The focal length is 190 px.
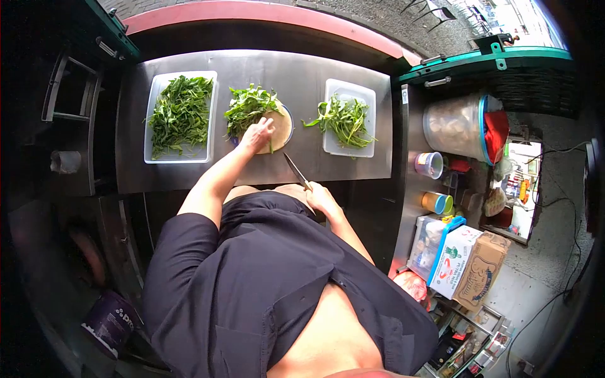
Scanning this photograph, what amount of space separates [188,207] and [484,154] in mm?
1102

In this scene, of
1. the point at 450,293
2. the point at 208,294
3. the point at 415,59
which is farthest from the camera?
the point at 415,59

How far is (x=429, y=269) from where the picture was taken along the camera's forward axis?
3.179 ft

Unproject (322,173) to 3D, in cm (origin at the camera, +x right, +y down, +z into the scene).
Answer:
(8.1, -6.8, 88.2)

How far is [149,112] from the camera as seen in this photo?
0.517 meters

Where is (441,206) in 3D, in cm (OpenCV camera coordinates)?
(86.6, 11.4, 100.0)

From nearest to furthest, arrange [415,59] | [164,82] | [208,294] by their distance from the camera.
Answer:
[208,294] → [164,82] → [415,59]

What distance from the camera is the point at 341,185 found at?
5.600 ft

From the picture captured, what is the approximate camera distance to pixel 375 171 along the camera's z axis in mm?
1191

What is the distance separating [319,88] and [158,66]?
2.345 feet

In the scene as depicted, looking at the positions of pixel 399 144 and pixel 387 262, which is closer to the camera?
pixel 399 144

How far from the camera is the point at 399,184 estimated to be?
39.98 inches

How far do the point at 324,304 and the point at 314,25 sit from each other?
1059 mm

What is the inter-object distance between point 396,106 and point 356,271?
990mm

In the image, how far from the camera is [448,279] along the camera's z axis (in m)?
0.773

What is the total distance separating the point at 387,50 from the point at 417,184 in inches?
32.73

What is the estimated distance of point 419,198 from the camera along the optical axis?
1.047 m

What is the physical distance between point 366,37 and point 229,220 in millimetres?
1090

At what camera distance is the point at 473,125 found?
617 millimetres

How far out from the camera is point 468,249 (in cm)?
69.1

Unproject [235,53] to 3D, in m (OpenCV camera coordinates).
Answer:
(-0.281, -0.548, 0.613)

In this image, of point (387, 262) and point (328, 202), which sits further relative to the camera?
point (387, 262)
